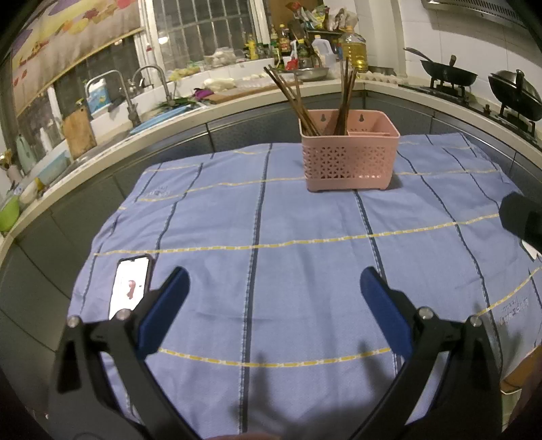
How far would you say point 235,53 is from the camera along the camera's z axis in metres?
1.005

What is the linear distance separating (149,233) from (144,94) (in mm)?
990

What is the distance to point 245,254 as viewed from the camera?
0.279 meters

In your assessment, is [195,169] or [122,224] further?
[195,169]

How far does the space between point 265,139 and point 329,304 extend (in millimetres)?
675

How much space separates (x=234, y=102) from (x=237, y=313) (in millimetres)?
658

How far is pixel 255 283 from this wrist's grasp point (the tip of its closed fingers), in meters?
0.126

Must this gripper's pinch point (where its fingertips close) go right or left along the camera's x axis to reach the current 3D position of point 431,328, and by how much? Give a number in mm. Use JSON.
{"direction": "right", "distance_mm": 60}

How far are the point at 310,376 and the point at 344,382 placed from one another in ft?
0.116

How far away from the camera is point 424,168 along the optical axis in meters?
0.380

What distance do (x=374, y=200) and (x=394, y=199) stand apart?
0.039m

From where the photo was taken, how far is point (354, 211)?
0.314 metres

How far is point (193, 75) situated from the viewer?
0.911 m

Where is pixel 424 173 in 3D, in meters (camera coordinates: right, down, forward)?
(0.329, -0.089, 0.366)

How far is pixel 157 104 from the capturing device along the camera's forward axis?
898mm

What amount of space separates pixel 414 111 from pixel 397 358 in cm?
87.9

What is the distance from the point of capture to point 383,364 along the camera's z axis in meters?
0.153

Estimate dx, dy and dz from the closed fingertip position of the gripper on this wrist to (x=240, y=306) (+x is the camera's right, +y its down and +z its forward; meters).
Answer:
(-0.039, 0.072, 0.094)

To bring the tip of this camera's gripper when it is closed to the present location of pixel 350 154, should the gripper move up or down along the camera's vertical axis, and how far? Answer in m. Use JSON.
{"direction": "up", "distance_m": 0.128}

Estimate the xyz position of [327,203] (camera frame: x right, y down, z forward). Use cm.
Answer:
(8.7, -1.8, 33.5)

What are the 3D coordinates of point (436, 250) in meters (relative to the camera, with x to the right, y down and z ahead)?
(0.234, 0.053, 0.233)

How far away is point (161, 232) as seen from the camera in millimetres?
326

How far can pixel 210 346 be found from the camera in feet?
0.627

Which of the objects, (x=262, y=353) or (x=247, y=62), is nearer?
(x=262, y=353)

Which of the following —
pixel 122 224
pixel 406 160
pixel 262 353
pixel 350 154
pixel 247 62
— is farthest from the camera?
pixel 247 62

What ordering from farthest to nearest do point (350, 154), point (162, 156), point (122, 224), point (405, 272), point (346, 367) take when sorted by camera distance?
point (162, 156)
point (122, 224)
point (350, 154)
point (405, 272)
point (346, 367)
